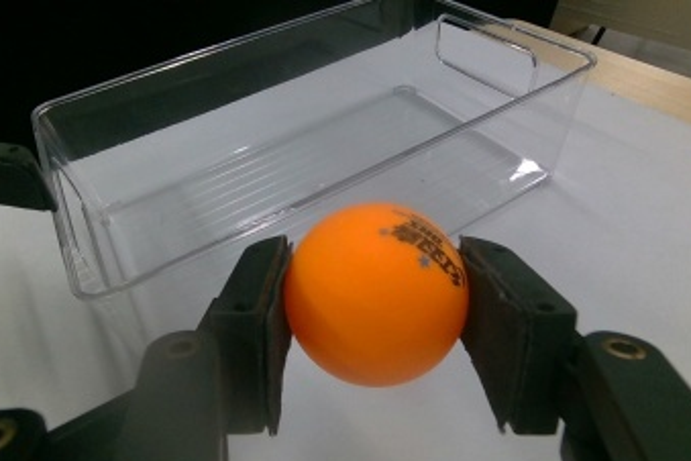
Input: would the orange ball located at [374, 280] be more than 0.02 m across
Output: yes
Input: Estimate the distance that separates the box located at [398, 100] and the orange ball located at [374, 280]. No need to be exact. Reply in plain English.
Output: That's roughly 0.30 m.
